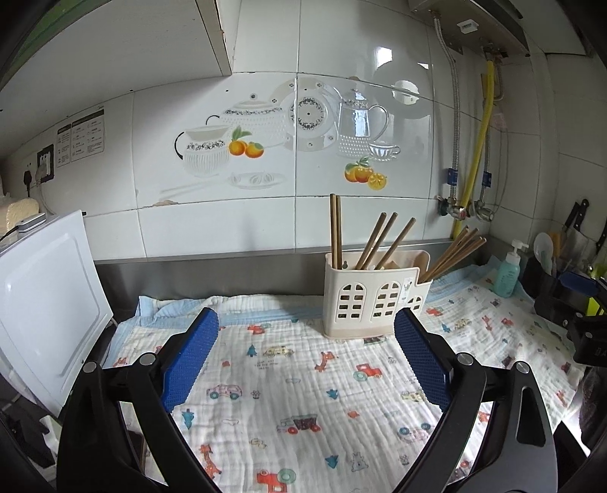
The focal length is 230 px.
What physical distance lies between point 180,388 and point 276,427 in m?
0.243

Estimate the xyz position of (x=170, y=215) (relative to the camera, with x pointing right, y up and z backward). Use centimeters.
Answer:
(-27.0, 5.9, -40.8)

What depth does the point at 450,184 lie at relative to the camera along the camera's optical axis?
0.484m

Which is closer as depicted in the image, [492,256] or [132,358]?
[132,358]

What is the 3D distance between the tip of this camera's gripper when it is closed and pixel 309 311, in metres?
0.350

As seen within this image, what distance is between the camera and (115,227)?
0.382 meters

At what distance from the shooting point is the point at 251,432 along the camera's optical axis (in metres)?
0.219

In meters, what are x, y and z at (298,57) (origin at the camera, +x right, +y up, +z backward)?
(-0.015, 0.366, -0.346)

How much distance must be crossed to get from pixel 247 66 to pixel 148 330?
54.4cm

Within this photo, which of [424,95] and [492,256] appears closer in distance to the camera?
[424,95]

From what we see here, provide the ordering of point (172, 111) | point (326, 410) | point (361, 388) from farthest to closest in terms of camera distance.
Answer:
1. point (172, 111)
2. point (361, 388)
3. point (326, 410)

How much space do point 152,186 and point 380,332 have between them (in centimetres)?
51.9

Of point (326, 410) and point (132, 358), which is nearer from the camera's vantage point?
point (326, 410)

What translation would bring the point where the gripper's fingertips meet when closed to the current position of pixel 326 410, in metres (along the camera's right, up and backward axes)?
(0.028, -0.188, -0.126)

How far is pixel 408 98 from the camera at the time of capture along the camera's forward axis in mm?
416

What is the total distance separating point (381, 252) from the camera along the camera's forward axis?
407 millimetres

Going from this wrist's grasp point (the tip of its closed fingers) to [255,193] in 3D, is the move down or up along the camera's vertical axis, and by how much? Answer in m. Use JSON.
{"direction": "up", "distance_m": 0.134}

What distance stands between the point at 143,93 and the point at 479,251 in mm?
986

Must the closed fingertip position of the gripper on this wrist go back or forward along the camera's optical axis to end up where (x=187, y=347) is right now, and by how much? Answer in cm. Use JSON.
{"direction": "back", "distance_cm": 5.3}

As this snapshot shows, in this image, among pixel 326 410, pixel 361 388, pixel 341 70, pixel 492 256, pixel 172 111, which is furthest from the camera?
pixel 492 256

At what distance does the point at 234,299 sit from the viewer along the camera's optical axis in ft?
1.453

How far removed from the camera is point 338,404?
0.267 meters

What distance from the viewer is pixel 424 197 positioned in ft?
1.689

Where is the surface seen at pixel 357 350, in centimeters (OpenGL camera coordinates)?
(8.8, -18.0, -36.6)

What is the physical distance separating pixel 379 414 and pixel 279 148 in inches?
18.38

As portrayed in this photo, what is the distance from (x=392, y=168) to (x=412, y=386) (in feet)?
1.406

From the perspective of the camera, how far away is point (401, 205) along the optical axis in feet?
1.668
